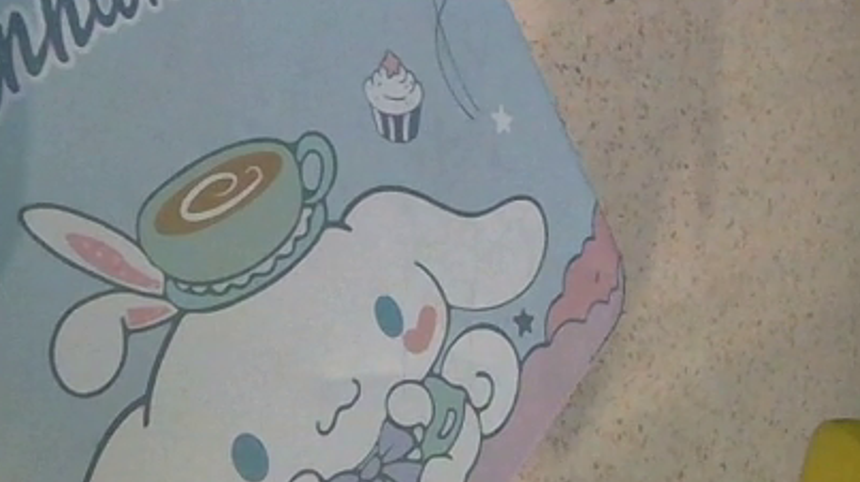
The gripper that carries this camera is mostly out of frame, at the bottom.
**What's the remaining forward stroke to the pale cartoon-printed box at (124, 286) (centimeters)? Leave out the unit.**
3

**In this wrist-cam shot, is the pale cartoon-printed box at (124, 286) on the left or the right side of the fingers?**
left

